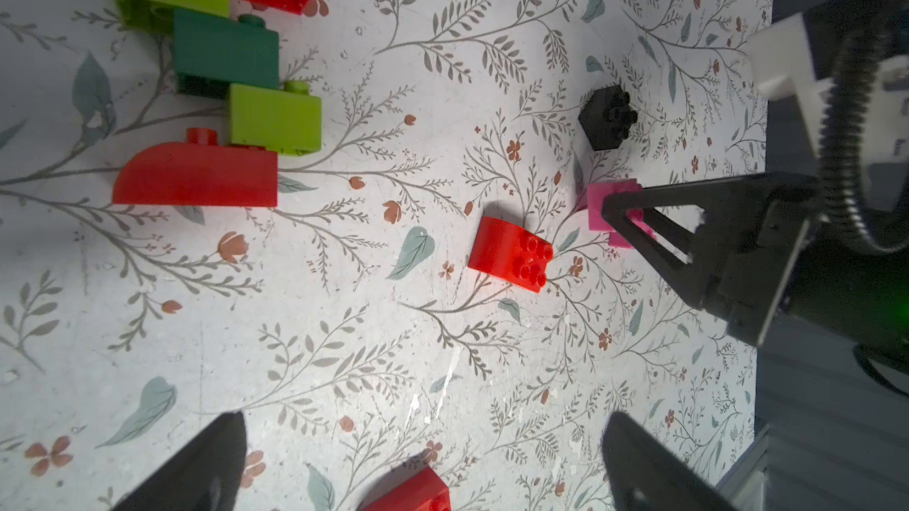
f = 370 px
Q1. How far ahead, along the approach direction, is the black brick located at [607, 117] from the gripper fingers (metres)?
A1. ~0.21 metres.

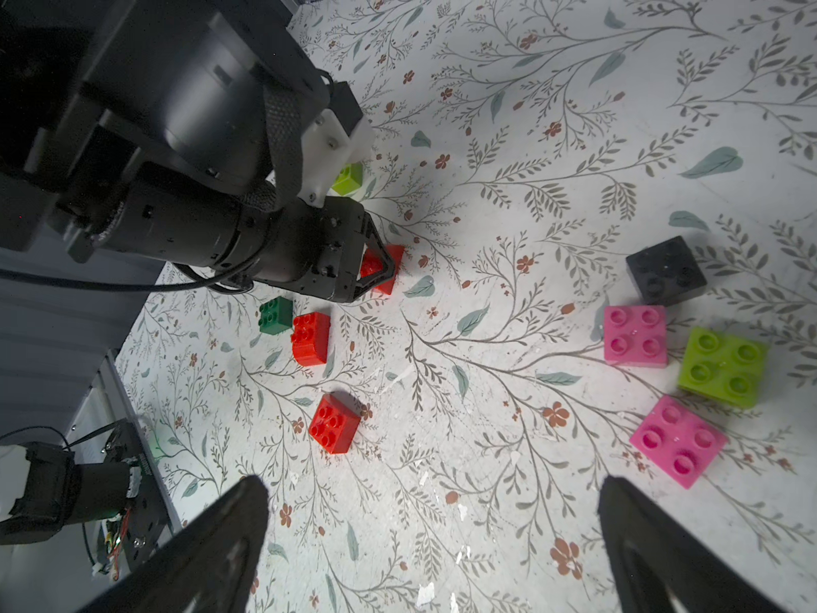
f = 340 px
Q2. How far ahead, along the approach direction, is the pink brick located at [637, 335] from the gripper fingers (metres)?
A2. ~0.11 metres.

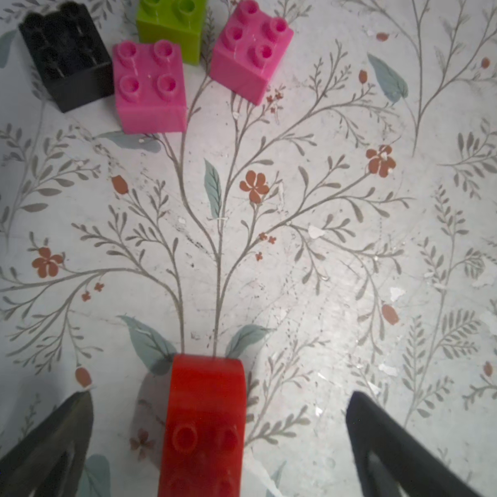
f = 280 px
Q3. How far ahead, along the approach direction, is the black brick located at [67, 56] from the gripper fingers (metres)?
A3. ~0.09 metres.

